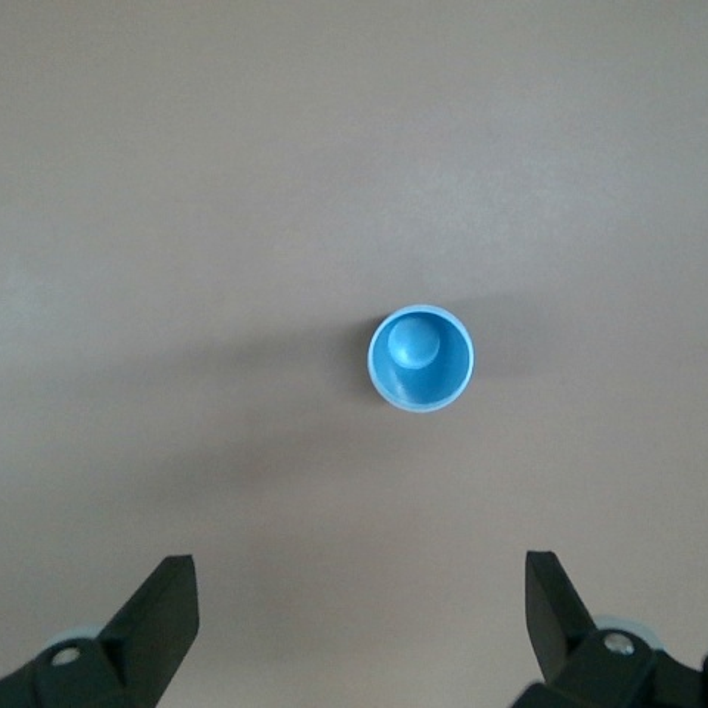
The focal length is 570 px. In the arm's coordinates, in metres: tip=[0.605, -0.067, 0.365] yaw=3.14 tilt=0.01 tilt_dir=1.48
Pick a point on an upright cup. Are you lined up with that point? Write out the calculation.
Upright cup: pixel (422, 360)
Going straight down, the gripper lands at: (382, 384)
Error right in the image ≈ 0.035 m
Error up in the image ≈ 0.009 m
Image right, in the arm's axes = (cos(yaw), sin(yaw)) = (cos(3.14), sin(3.14)) = (-1.000, 0.002)
Image up, in the arm's axes = (-sin(yaw), cos(yaw)) = (-0.002, -1.000)
Move = error right × image right + error up × image up = 0.035 × (-1.000, 0.002) + 0.009 × (-0.002, -1.000) = (-0.035, -0.009) m
Target = tip + move = (0.605, -0.067) + (-0.035, -0.009) = (0.570, -0.076) m
Length of the move = √((-0.035)² + (-0.009)²) = 0.036 m
Lined up (within 0.02 m)? 0.036 ≥ 0.02, so no
